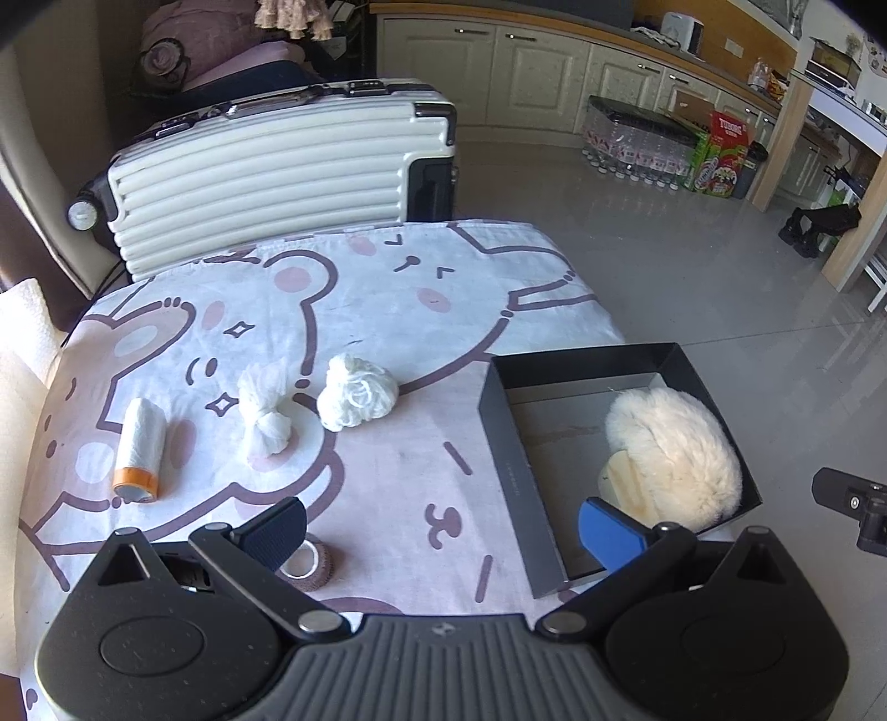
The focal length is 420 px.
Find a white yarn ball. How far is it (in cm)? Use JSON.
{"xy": [361, 391], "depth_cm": 32.8}
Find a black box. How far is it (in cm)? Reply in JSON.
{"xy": [559, 396], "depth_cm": 38.0}
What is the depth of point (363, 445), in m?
0.345
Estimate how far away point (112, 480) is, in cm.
30.2
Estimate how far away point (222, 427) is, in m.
0.344
